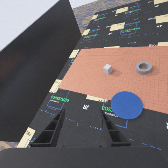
The distance from the camera to the coaster near 126,105 comes out to 11.7 inches.
I need to move sideways to line up with the block near 107,69, and the move is 4.2 inches right.
Centering the claw on the roll of tape near 143,65 means moving it 9.6 inches right and 2.0 inches up.
From the hand's current position, the coaster near 126,105 is to the right.
The forward distance from the fingertips along the tool axis to the roll of tape near 143,65 is 8.8 inches.
